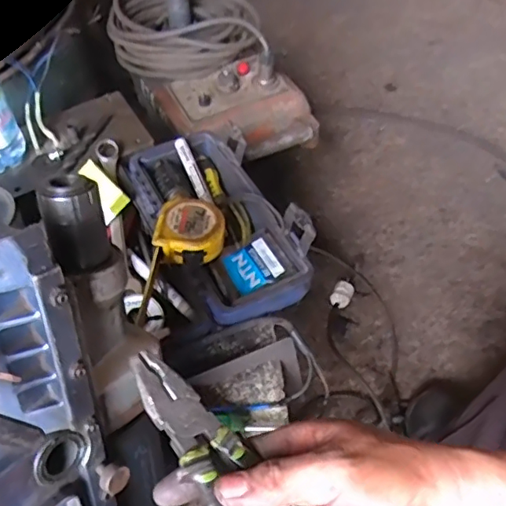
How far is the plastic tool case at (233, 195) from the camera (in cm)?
64.8
